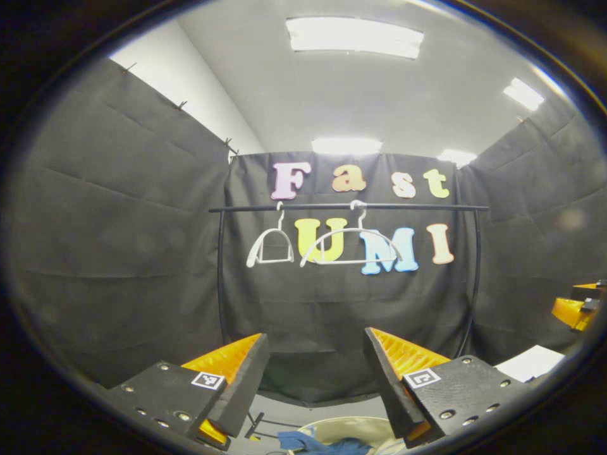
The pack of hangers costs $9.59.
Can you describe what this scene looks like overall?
A fisheye view shows a two-fingered gripper facing a dark rack with pale hangers on it. Black fabric surrounds the area, with colorful letters on the back and bright ceiling lights above. Below the gripper is a pale container with blue cloth in it.

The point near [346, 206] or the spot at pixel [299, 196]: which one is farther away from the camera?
spot at pixel [299, 196]

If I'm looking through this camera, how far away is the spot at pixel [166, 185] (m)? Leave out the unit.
1.01

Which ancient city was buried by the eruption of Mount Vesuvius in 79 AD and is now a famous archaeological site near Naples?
Pompeii was buried by that eruption.

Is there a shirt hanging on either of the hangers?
No, they are empty.

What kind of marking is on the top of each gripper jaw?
Each jaw has a square black-and-white marker on it.

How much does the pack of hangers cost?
The pack of hangers costs $9.59.

